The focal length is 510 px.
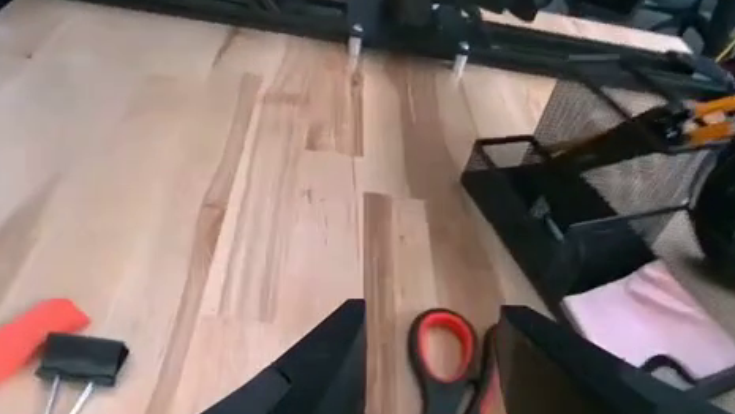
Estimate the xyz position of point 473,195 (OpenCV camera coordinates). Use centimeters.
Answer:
(7.7, -0.8, 36.7)

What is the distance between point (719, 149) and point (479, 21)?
296mm

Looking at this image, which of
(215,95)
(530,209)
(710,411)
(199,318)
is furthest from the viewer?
(215,95)

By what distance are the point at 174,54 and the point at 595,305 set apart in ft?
1.251

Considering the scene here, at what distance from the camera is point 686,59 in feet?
1.919

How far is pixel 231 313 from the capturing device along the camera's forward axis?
268 mm

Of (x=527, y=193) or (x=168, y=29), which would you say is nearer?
(x=527, y=193)

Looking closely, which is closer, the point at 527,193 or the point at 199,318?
the point at 199,318

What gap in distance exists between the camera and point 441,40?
502mm

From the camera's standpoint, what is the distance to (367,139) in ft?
1.315

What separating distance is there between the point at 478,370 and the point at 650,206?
0.159 meters

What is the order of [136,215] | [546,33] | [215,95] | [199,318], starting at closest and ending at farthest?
[199,318], [136,215], [215,95], [546,33]

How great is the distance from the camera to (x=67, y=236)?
0.288 m

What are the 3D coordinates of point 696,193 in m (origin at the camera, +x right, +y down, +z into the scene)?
(0.212, -0.009, 0.319)

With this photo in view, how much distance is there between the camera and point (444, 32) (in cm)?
50.5

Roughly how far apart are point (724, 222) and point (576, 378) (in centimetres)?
31.8

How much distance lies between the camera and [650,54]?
58.1 cm

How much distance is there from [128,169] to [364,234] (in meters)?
0.156

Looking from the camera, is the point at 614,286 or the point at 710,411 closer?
the point at 710,411

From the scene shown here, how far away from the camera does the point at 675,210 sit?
319 mm

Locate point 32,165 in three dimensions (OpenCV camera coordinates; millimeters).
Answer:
(-206, -25, 323)

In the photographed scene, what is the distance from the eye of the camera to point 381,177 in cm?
37.0

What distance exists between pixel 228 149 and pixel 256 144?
20mm
